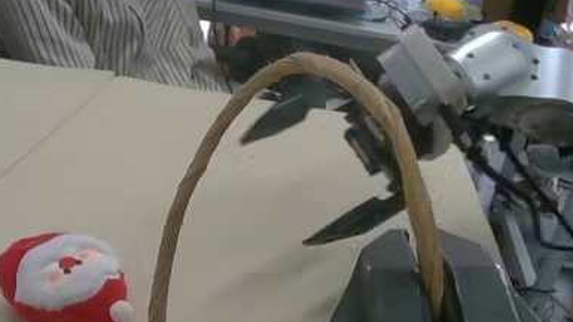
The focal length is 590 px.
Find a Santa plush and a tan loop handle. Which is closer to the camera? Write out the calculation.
Santa plush: at (60, 279), depth ≈ 33.9 cm
Tan loop handle: at (301, 63), depth ≈ 9.7 cm
Depths: 9.7 < 33.9
Closer to the camera: tan loop handle
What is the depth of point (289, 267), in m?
0.420
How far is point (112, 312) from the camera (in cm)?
33.5
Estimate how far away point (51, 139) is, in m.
0.555
